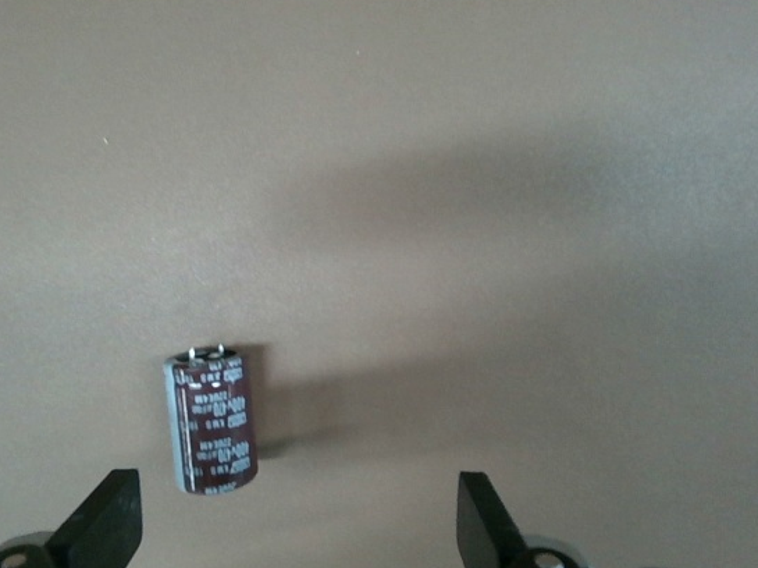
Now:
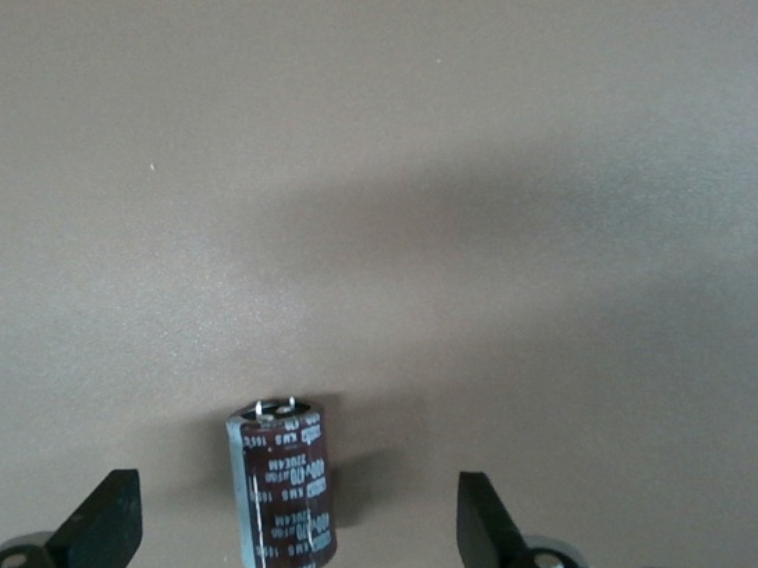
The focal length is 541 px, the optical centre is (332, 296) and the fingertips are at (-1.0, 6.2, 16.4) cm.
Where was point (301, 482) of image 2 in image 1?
[223, 414]
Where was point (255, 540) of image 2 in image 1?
[184, 462]
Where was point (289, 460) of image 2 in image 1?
[213, 395]
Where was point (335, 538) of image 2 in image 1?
[256, 463]
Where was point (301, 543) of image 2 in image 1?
[222, 465]
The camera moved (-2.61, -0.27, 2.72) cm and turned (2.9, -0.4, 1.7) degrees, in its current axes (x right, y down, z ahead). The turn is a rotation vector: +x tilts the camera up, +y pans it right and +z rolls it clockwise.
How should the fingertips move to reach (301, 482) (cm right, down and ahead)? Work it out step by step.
In image 1: (223, 414)
Lens distortion: small
Without the rotation = (223, 414) rotated by (-2.9, 0.4, -1.7) degrees = (230, 446)
Disparity in x = 230 - 301 = -71 px
Pixels from centre = 230 - 332 = -102 px
Depth = (focal length * move right - pixels from centre * move ahead) / disparity = (541 * (-2.61) - (-102) * 2.72) / (-71) = (-1412.01 - (-277.44)) / (-71) = -1134.57 / (-71) = 16.0 cm
Right of the camera = (x - centre x) * depth / focal length = (301 - 332) * 16.0 / 541 = -0.9 cm
Down from the camera = (y - centre y) * depth / focal length = (482 - 296) * 16.0 / 541 = 5.5 cm
Offset = (right, down, depth) - fingertips = (-0.9, 5.5, 16.0) - (-1.0, 6.2, 16.4) = (0.1, -0.7, -0.4) cm
Is that point where the fingertips would close? yes
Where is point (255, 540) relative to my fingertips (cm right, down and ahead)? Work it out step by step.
In image 1: (184, 462)
Lens distortion: small
Without the rotation = (184, 462) rotated by (-2.9, 0.4, -1.7) degrees = (191, 496)
Disparity in x = 191 - 255 = -64 px
Pixels from centre = 191 - 332 = -141 px
Depth = (focal length * move right - pixels from centre * move ahead) / disparity = (541 * (-2.61) - (-141) * 2.72) / (-64) = (-1412.01 - (-383.52)) / (-64) = -1028.49 / (-64) = 16.1 cm
Right of the camera = (x - centre x) * depth / focal length = (255 - 332) * 16.1 / 541 = -2.3 cm
Down from the camera = (y - centre y) * depth / focal length = (540 - 296) * 16.1 / 541 = 7.3 cm
Offset = (right, down, depth) - fingertips = (-2.3, 7.3, 16.1) - (-1.0, 6.2, 16.4) = (-1.3, 1.1, -0.3) cm
Is that point where the fingertips would close? maybe
